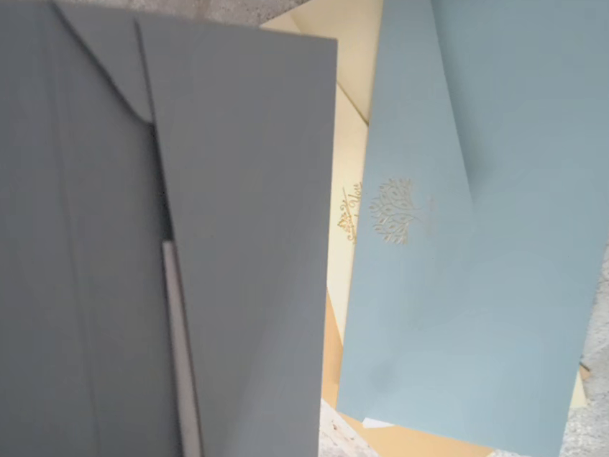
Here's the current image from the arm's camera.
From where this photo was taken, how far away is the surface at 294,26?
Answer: 26.5 centimeters
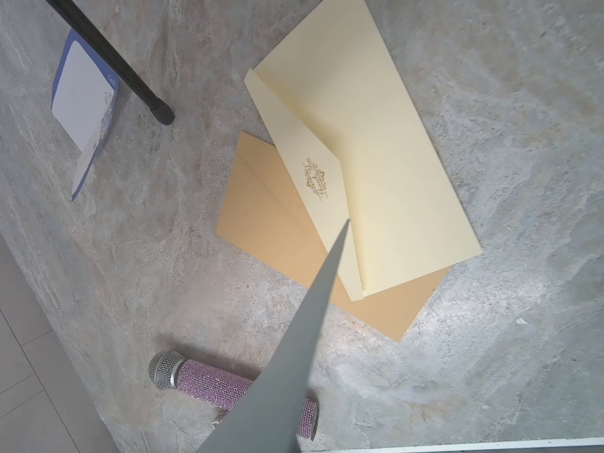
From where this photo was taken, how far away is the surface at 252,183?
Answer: 30.3 centimeters
